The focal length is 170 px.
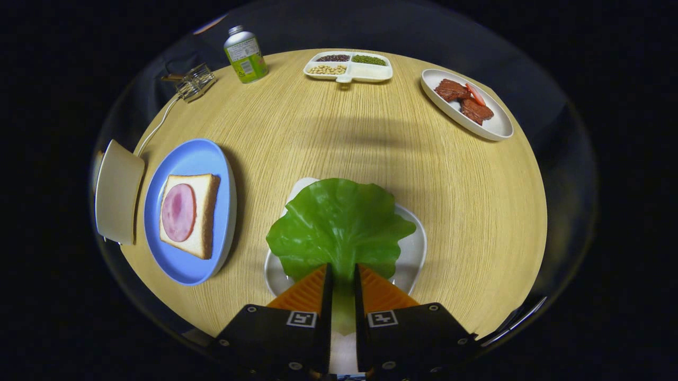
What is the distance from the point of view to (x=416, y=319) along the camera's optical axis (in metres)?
0.057

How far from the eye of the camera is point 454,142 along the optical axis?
18.8cm

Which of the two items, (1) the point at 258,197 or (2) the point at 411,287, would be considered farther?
(1) the point at 258,197

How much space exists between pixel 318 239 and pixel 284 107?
21.4cm

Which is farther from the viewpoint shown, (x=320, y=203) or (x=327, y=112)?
(x=327, y=112)

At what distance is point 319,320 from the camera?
0.064m

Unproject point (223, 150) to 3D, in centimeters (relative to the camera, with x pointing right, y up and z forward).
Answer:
(-16.9, 7.6, 19.0)

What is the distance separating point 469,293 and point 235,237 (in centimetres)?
28.0

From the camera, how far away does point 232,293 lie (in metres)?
0.138

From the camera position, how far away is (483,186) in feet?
0.559

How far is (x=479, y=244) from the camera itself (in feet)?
0.496

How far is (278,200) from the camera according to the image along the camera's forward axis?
171 mm

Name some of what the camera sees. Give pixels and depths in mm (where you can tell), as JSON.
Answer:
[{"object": "small wire rack", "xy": [194, 82]}, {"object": "blue plate", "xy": [190, 154]}, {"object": "green lettuce leaf", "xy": [339, 222]}, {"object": "white tray", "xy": [416, 254], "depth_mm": 146}, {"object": "cream toaster", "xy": [117, 192]}, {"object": "green-labelled bottle", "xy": [244, 55]}]

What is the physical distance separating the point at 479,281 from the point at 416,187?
160 mm

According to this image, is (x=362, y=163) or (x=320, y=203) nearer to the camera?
(x=320, y=203)

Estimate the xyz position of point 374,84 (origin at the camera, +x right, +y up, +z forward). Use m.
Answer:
(0.048, 0.210, 0.221)

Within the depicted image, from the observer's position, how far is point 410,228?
14.3 centimetres

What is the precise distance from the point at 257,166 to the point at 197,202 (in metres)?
0.089
